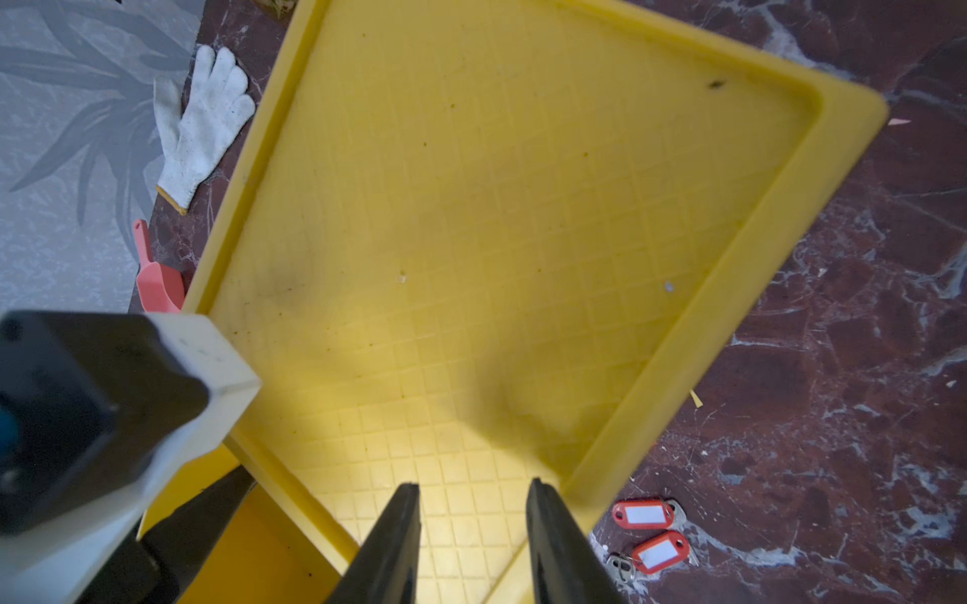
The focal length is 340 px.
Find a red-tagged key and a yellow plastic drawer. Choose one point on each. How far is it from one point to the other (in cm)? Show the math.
Red-tagged key: at (666, 550), depth: about 29.1 cm
Yellow plastic drawer: at (529, 190), depth: about 10.7 cm
Difference in the image plane: about 27.5 cm
Depth difference = 29.1 - 10.7 = 18.4 cm
Total distance = sqrt(difference in the image plane^2 + depth difference^2) = sqrt(27.5^2 + 18.4^2) = 33.1 cm
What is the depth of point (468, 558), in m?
0.115
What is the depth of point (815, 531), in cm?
26.1
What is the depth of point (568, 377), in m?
0.103
